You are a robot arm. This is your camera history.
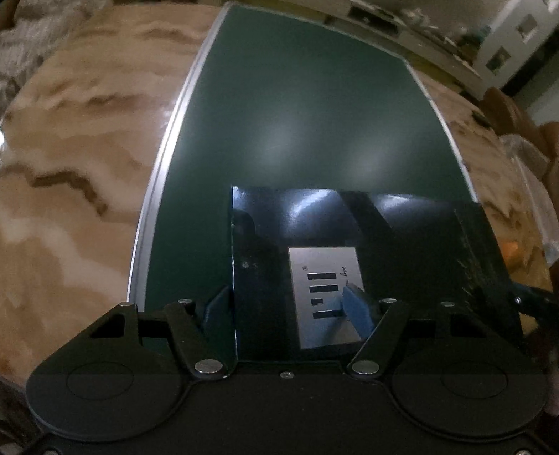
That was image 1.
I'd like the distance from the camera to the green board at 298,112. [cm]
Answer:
36.2 cm
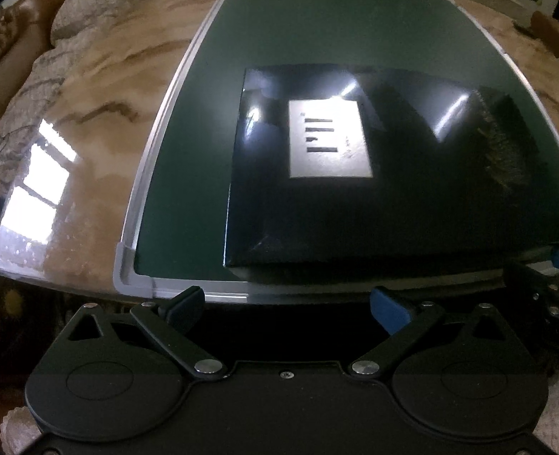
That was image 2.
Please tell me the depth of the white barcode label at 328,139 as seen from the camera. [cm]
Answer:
15.5 cm
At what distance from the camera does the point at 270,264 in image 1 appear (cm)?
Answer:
15.4 cm
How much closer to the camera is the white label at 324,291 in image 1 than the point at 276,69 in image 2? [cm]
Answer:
3.3 cm
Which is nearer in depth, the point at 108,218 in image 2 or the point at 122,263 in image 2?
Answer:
the point at 122,263 in image 2
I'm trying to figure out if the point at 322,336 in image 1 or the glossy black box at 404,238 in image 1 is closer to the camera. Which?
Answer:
the point at 322,336 in image 1
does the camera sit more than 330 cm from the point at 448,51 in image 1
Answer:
no
